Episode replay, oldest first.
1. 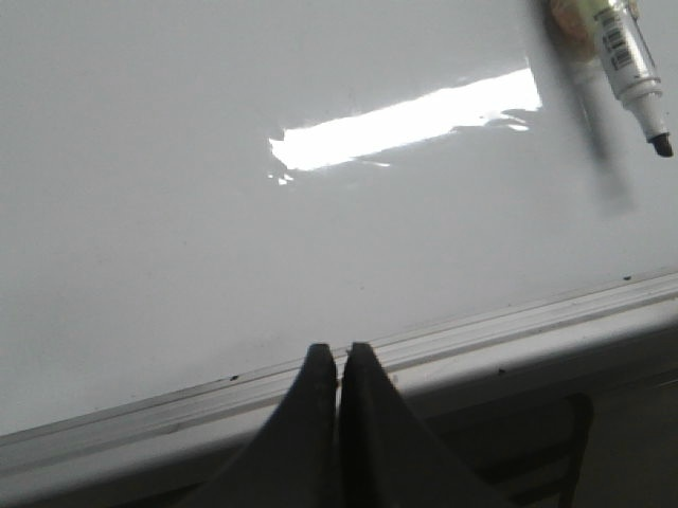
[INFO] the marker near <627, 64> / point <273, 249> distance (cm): 13.8
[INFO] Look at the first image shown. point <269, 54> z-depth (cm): 19.6
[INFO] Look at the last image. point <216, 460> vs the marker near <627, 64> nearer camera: point <216, 460>
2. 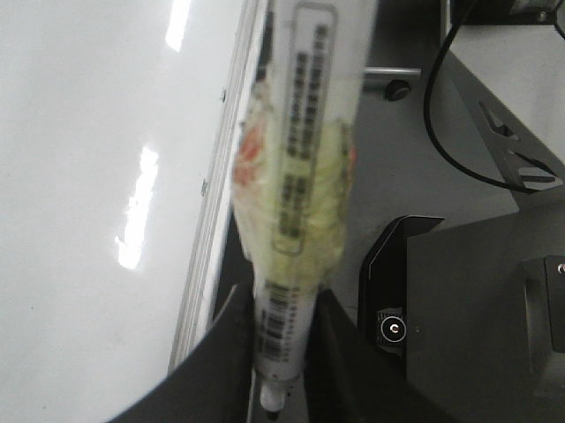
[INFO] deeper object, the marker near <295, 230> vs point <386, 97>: point <386, 97>
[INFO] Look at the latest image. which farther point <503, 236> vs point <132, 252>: point <503, 236>
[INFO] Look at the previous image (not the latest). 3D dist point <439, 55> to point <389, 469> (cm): 17.0
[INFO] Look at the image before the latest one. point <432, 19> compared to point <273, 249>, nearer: point <273, 249>
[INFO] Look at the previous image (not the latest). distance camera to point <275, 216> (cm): 18.0
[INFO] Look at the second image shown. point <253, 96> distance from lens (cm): 8.2
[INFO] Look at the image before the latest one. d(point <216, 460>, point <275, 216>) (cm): 7.8
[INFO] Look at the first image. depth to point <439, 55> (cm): 20.3
